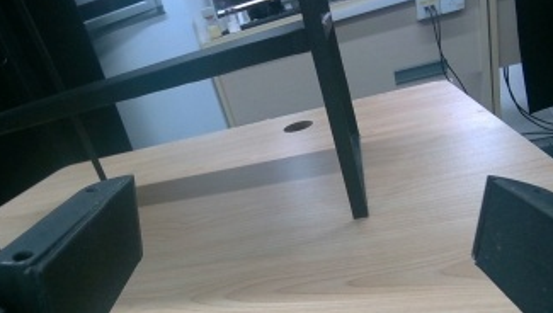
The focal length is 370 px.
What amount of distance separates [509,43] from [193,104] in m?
1.43

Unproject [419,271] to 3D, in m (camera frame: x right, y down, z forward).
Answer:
(0.084, 0.068, 0.217)

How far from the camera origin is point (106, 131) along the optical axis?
179.5 cm

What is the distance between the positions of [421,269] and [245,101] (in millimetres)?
1663

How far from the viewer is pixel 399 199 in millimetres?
298

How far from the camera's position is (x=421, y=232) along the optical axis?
25.1 cm

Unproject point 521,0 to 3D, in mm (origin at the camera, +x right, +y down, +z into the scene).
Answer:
(801, -509, 1220)

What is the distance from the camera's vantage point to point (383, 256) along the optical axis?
23.9 centimetres

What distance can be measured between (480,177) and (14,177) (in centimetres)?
174.2

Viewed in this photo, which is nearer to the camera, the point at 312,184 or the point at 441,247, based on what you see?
the point at 441,247

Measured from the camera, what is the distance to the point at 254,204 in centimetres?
36.6

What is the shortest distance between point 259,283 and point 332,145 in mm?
258

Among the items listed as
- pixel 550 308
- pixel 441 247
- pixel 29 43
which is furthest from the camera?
pixel 29 43

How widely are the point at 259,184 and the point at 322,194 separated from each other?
0.09 m

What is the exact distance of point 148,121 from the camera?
192.5 cm

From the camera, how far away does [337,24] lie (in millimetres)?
1630

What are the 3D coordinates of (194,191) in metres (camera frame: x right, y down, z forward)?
(-0.100, 0.043, 0.452)

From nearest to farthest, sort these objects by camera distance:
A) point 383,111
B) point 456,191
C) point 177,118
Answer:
point 456,191
point 383,111
point 177,118

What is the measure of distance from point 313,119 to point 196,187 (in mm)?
243

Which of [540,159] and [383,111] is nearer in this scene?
[540,159]

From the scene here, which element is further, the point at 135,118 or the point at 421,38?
the point at 135,118

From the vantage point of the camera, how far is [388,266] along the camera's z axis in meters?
0.23

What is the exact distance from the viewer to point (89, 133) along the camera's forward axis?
1.81 meters
